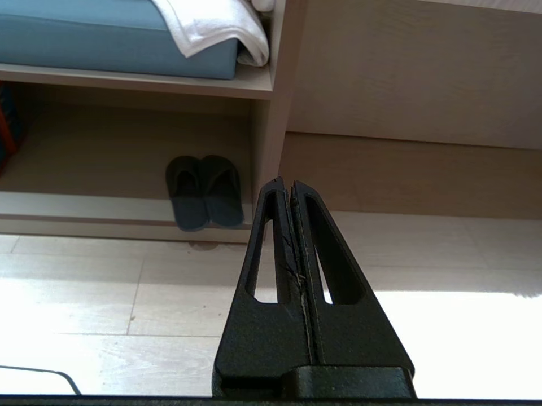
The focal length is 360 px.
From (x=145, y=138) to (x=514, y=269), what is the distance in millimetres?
1108

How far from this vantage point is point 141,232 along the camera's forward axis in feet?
2.91

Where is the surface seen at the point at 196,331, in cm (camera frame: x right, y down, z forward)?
(-16.0, 27.2, 76.2)

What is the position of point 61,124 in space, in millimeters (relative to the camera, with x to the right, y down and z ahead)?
(-630, -237, 1067)

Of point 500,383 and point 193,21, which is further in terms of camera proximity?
point 500,383

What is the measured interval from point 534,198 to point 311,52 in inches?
35.26

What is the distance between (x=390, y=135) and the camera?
136.8 centimetres

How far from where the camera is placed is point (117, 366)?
689 millimetres

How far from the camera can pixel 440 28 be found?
1.09 m

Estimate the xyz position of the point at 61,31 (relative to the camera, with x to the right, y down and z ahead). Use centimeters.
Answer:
(-34.6, -28.4, 58.4)

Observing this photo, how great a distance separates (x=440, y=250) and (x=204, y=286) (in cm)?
65.6

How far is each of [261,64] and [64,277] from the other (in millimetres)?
635

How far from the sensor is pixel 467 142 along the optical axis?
142.1 cm

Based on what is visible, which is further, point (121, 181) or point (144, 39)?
point (121, 181)

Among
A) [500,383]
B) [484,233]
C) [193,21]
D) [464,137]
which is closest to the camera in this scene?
[193,21]

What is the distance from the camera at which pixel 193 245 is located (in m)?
0.92

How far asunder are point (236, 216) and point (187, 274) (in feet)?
0.59

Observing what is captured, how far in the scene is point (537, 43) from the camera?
3.768ft

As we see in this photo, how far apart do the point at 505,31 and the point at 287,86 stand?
2.900 ft

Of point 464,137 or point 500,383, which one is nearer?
point 500,383

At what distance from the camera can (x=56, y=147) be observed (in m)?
1.00

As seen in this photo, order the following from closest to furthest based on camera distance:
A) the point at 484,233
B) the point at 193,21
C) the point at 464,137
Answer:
the point at 193,21, the point at 484,233, the point at 464,137

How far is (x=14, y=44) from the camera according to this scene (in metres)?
0.59
